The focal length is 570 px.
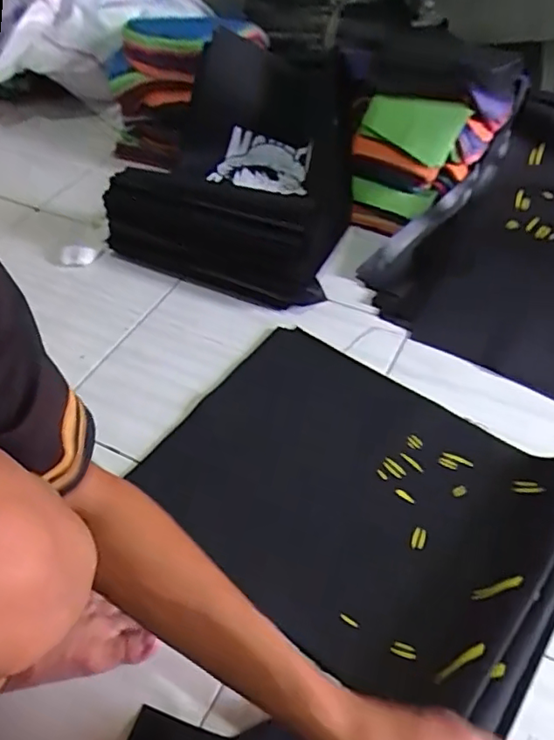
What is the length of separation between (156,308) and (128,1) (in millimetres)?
749

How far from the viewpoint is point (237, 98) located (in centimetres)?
118.4

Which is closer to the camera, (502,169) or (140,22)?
(502,169)

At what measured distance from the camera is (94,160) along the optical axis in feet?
4.01

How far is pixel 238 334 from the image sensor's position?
0.88m

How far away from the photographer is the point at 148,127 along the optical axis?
3.707 feet

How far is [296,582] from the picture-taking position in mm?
606

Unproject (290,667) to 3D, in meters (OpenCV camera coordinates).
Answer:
(0.009, 0.198, 0.377)

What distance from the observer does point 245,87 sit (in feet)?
3.83

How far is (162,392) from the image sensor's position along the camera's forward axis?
80.4 centimetres

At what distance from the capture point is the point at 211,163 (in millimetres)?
1098

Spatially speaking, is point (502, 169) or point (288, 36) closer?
point (502, 169)

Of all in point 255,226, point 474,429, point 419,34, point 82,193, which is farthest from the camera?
point 82,193

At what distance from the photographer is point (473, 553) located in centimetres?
61.0

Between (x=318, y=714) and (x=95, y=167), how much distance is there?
45.01 inches

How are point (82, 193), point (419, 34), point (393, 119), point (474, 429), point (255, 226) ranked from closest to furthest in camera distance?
point (474, 429) < point (255, 226) < point (393, 119) < point (419, 34) < point (82, 193)

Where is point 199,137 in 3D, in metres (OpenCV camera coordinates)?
(-0.149, -0.448, 1.095)

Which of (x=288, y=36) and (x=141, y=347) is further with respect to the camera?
(x=288, y=36)

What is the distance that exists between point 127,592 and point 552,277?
2.527 feet

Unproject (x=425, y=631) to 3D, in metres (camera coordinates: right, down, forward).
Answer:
(0.146, 0.257, 0.557)

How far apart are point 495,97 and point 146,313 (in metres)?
0.65

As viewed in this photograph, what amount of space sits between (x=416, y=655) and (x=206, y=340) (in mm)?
515

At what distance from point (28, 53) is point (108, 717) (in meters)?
1.35
